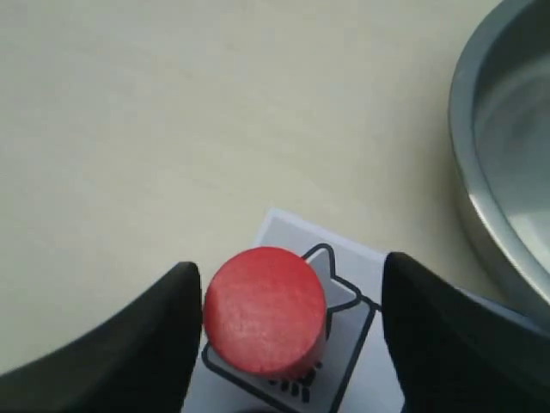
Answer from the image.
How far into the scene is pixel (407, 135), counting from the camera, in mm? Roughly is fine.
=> 200 millimeters
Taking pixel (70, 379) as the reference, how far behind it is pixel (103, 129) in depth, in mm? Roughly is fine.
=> 157 millimeters
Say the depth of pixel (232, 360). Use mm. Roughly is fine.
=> 109 millimeters
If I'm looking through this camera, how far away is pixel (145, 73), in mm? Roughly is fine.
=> 233 millimeters
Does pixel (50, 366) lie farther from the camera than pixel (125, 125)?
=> No
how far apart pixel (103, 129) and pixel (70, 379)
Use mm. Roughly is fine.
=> 178 millimeters
